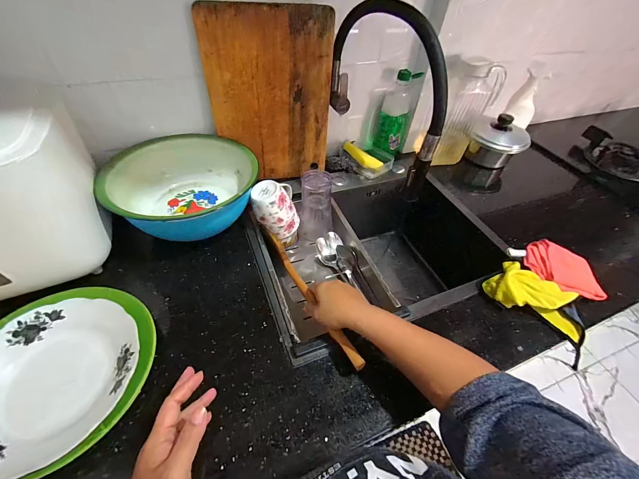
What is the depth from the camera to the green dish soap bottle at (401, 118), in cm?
75.5
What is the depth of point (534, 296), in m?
0.49
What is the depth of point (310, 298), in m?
0.48
